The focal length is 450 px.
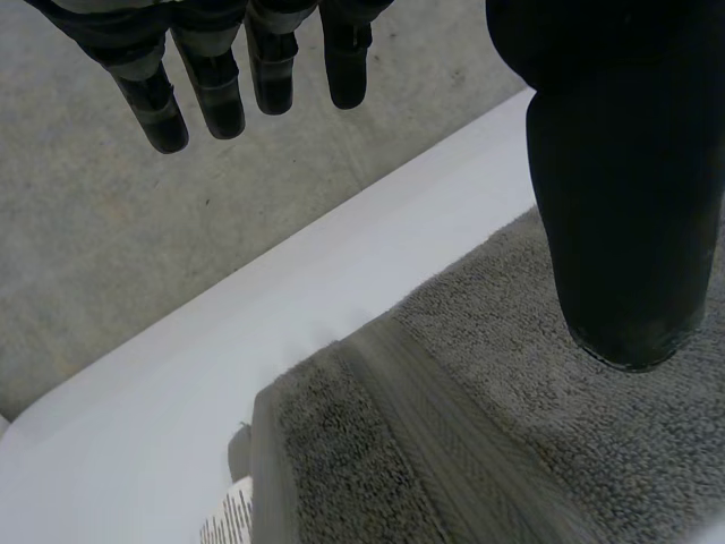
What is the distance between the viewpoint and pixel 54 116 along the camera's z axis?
0.507m

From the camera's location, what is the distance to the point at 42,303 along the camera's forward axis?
0.548m

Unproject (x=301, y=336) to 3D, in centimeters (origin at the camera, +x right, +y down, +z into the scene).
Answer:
(-5.0, 4.9, 36.0)

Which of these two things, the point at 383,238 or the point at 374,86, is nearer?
the point at 383,238

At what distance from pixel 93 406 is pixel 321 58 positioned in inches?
19.88

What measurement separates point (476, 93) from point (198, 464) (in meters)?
0.651

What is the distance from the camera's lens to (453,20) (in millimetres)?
659

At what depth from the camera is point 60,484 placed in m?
0.350

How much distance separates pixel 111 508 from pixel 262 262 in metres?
0.353

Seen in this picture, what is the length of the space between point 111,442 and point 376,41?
0.583m

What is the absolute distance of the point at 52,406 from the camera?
0.516 meters

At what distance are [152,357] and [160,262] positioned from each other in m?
0.150

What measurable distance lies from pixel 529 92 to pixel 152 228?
59.5cm

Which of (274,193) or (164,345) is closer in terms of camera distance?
(164,345)

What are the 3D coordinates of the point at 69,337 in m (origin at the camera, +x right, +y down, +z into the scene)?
(-0.379, 0.079, 0.568)

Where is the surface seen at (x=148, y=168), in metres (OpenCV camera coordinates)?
(-0.270, -0.135, 0.556)

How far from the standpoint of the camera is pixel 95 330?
1.895 feet

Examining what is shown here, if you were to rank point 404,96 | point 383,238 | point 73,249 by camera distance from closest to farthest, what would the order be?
point 383,238
point 73,249
point 404,96

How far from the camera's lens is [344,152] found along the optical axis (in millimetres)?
645

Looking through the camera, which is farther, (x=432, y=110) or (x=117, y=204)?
(x=432, y=110)

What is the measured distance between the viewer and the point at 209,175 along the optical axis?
584 mm

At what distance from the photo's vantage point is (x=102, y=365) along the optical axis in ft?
1.814

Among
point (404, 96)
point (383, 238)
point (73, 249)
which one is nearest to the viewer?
point (383, 238)
